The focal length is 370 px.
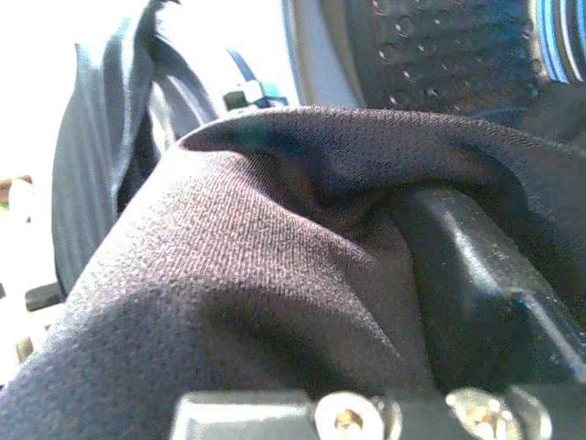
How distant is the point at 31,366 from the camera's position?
0.060 metres

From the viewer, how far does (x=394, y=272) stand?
0.233 feet

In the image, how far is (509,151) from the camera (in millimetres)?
70

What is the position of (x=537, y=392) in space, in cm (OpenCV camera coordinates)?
(4.3, 3.2, 6.6)

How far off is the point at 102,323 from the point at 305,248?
3.7 cm

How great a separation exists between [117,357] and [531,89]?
22.56 inches

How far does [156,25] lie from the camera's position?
32.7cm

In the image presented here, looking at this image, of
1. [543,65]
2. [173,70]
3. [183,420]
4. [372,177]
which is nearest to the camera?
[183,420]

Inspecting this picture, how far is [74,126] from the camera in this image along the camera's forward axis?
374 millimetres

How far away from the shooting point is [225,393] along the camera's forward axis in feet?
0.203

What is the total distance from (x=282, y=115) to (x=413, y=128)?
0.026 meters

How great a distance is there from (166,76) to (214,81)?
0.166 ft

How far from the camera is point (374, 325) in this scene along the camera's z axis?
0.061 meters

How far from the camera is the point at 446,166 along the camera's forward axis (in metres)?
0.077

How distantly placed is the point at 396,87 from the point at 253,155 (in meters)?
0.362

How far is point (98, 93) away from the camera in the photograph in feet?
1.104

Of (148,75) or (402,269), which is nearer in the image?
(402,269)

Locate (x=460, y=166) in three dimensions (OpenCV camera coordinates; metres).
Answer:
(0.035, -0.010, 0.077)

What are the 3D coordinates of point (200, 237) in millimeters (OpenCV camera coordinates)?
(-15, 4, 61)

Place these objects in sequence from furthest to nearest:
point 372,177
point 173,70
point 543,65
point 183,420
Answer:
point 543,65 > point 173,70 > point 372,177 > point 183,420

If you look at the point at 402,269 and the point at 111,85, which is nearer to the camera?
the point at 402,269
